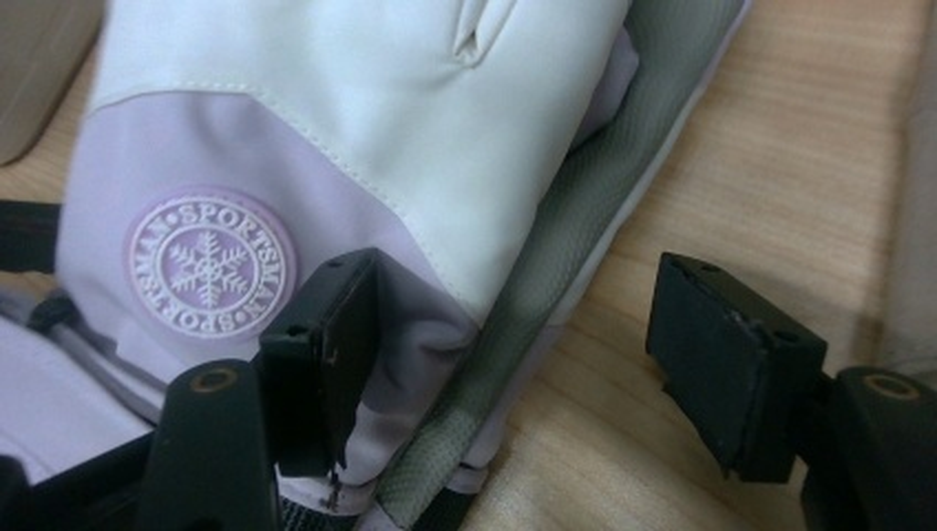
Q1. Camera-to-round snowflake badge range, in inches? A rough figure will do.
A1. 4 inches

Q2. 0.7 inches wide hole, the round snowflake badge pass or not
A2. no

